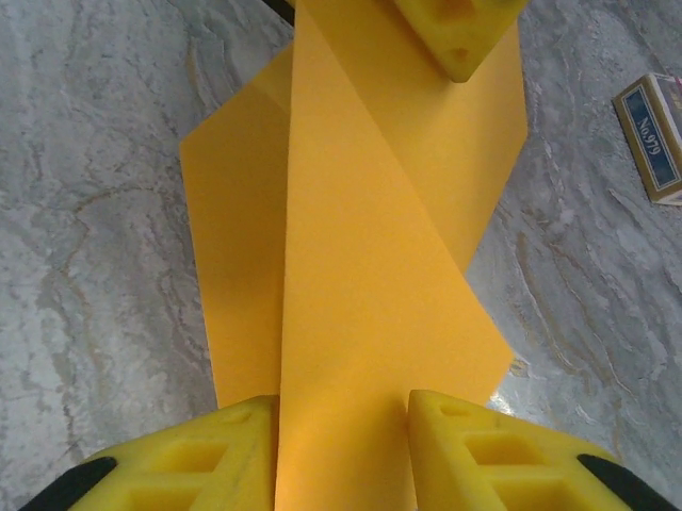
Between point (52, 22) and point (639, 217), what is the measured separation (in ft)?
0.769

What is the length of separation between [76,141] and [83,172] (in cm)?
1.1

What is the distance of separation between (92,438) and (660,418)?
18.0 centimetres

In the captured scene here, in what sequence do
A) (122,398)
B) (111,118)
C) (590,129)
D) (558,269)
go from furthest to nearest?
(590,129)
(558,269)
(111,118)
(122,398)

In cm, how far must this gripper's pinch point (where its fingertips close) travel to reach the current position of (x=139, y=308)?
5.9

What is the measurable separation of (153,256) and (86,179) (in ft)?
0.094

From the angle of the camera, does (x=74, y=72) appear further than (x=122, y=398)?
Yes

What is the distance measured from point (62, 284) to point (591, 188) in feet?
0.646

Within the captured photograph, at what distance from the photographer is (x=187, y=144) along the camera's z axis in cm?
12.6

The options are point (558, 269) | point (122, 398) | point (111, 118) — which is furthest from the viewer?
point (558, 269)

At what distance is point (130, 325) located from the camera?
0.105m

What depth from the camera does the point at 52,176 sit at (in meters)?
0.111

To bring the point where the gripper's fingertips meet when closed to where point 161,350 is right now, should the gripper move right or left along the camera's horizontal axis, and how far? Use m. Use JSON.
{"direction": "left", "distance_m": 0.047}

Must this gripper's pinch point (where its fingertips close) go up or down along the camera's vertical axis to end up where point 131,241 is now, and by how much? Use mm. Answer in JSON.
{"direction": "up", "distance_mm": 39}

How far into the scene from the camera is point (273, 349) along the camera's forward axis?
10.6 cm

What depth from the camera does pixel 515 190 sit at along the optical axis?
16.4 cm

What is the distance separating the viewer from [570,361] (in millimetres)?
144

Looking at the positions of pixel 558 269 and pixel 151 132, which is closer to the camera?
pixel 151 132

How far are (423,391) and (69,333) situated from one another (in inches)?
3.35

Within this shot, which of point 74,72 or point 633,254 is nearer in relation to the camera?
point 74,72

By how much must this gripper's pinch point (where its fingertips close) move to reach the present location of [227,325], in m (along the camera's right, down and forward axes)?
(-0.031, -0.017, 0.017)

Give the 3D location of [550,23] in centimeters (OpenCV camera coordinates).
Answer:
(10.8, -12.1, 21.4)

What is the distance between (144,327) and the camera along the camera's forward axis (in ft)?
0.347

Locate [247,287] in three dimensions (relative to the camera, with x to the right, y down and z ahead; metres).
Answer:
(-0.026, 0.009, 0.112)

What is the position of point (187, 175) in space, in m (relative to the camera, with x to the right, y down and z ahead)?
(-0.046, -0.024, 0.123)

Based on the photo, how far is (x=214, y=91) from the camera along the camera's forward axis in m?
0.136

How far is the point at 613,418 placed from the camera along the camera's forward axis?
0.141 m
